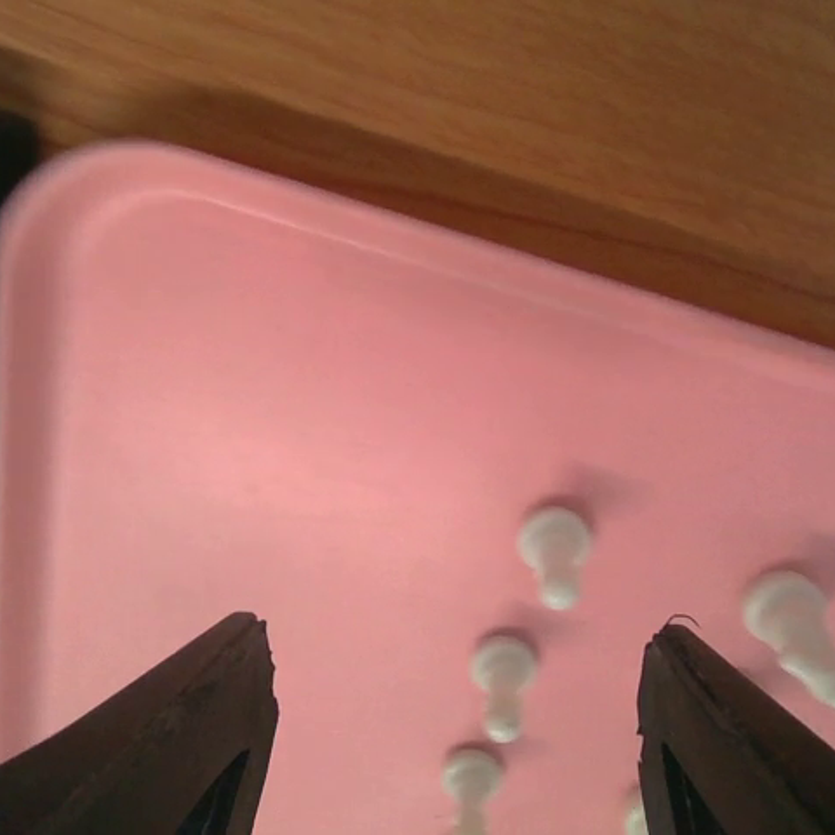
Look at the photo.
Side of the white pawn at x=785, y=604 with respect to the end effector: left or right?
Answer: right
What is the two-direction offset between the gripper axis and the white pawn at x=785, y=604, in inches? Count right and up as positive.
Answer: (2.8, -1.2)
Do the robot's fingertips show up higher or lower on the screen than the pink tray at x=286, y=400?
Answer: lower
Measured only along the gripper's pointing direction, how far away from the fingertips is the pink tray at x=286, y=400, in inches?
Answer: 2.4
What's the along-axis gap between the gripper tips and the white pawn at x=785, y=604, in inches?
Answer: 1.9
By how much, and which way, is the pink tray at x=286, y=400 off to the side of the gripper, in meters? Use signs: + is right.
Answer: -0.038
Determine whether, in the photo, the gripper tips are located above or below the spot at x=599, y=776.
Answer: above
